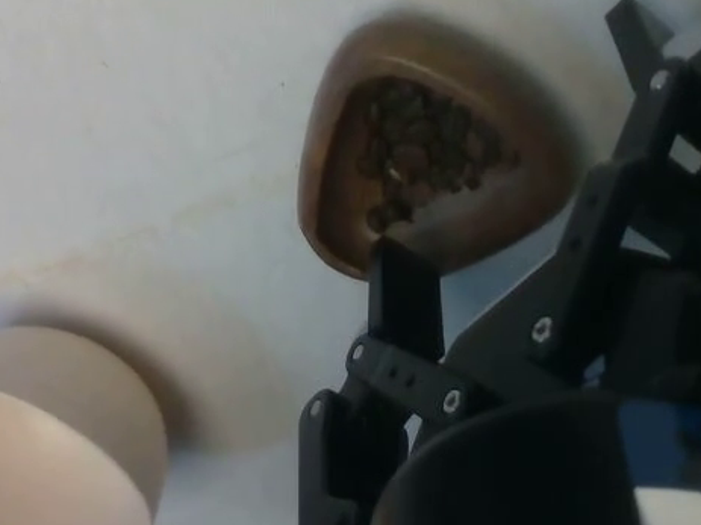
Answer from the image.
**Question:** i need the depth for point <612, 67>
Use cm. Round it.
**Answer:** 24

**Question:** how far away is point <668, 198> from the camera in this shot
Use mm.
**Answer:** 167

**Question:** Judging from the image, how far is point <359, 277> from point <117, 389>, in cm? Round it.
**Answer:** 12

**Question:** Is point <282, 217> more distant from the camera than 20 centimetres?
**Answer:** yes

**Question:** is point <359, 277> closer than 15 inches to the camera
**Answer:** yes

